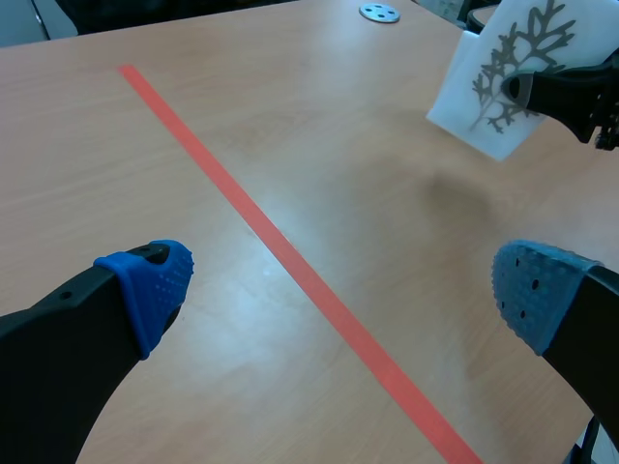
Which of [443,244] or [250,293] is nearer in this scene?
[250,293]

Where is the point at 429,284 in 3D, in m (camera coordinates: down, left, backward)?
(0.039, -0.101, -0.328)

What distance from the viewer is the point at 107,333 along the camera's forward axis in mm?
80

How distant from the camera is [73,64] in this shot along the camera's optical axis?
0.443 metres

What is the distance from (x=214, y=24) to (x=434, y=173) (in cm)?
37.4

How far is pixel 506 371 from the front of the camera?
0.952 ft

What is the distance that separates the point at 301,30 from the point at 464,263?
41.8 cm

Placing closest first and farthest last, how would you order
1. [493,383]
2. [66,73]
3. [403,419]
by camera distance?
1. [403,419]
2. [493,383]
3. [66,73]

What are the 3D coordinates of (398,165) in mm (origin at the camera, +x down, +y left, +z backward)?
(-80, -93, -411)

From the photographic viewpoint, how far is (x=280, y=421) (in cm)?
25.0

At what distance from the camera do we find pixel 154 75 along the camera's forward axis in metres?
0.447

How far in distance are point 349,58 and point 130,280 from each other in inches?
20.41

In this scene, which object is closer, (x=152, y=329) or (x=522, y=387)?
(x=152, y=329)

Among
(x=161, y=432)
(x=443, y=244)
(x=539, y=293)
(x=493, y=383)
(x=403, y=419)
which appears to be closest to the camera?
(x=539, y=293)

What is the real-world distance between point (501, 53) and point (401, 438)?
0.312 m

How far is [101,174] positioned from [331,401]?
0.937 feet

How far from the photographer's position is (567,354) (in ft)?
0.279

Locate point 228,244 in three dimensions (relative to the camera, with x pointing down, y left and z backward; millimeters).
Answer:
(4, 72, -325)

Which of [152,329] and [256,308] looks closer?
[152,329]

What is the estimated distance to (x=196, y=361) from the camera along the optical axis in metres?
0.265

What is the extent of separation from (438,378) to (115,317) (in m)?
0.256

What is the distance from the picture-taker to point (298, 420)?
9.90 inches

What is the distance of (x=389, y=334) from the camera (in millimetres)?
296
